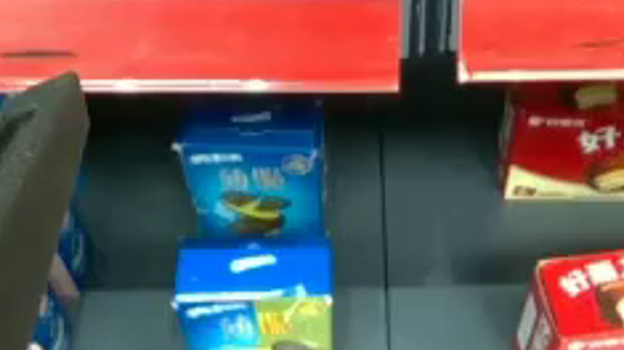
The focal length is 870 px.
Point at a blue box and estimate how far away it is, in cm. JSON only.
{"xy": [250, 144], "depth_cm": 60.2}
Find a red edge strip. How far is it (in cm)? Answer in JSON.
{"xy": [144, 30], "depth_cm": 29.4}
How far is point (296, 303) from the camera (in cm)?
52.6
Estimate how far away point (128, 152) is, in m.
0.753
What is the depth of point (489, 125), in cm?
77.2
